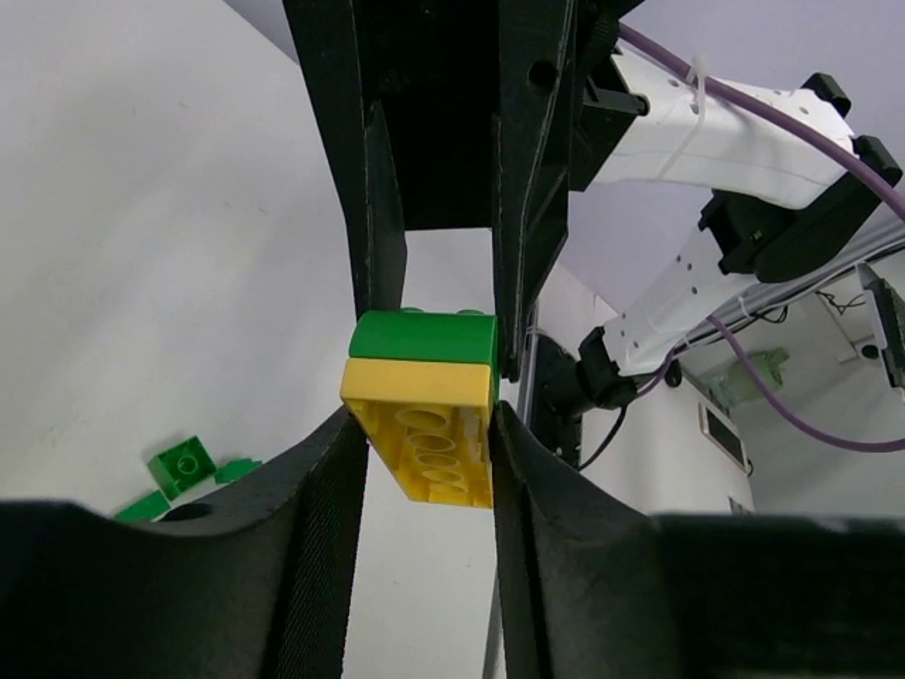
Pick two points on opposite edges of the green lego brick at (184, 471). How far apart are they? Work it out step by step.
True size ≈ 3.1 cm
Opposite edges: (170, 448), (193, 485)
Apparent size = √((193 - 170)² + (485 - 448)²) = 44 px
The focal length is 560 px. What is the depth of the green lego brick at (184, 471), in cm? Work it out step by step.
Distance = focal length × true size / apparent size = 560 × 3.1 / 44 = 39.5 cm
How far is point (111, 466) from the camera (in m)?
0.369
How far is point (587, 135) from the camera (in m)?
0.282
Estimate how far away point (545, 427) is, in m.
0.691
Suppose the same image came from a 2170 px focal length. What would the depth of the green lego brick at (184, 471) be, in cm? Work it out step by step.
Distance = focal length × true size / apparent size = 2170 × 3.1 / 44 = 152.9 cm
